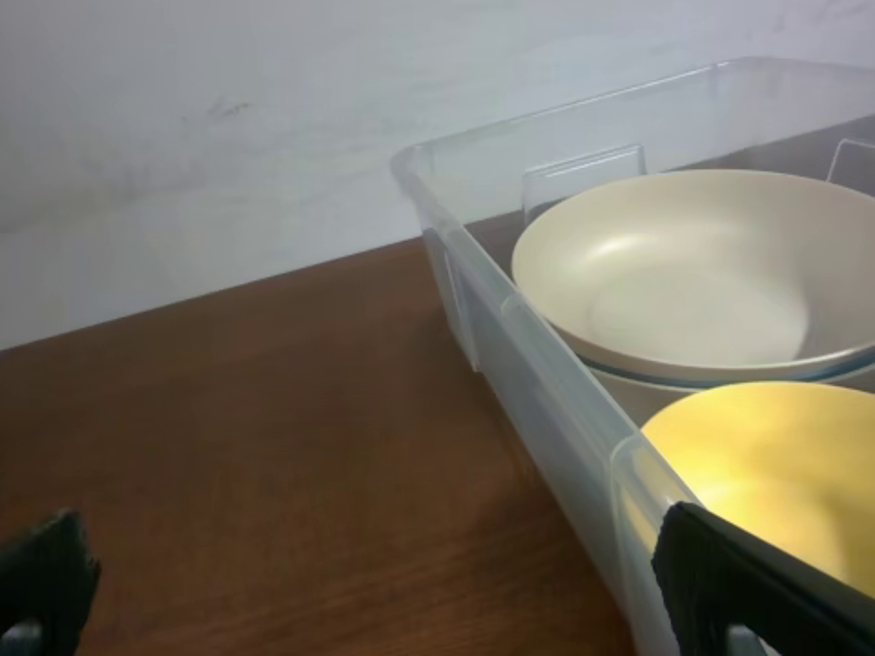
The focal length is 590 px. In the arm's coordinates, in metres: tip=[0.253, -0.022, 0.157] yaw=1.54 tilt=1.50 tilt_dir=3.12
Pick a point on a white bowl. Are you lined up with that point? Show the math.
White bowl: at (730, 276)
Spot straight below the gripper: below the picture
Offset right in the picture ~ 0.202 m
Offset up in the picture ~ 0.278 m
Picture right, in the arm's axes = (cos(yaw), sin(yaw)) = (cos(1.54), sin(1.54)) = (0.031, 1.000)
Picture up, in the arm's axes = (-sin(yaw), cos(yaw)) = (-1.000, 0.031)
Move = offset right * picture right + offset up * picture up = 0.202 * (0.031, 1.000) + 0.278 * (-1.000, 0.031) = (-0.272, 0.211) m
Goal = tip + move = (0.253, -0.022) + (-0.272, 0.211) = (-0.019, 0.189) m
Distance to move = sqrt((-0.272)**2 + 0.211**2) = 0.344 m
Lined up (within 0.02 m)? 0.344 >= 0.02, so no
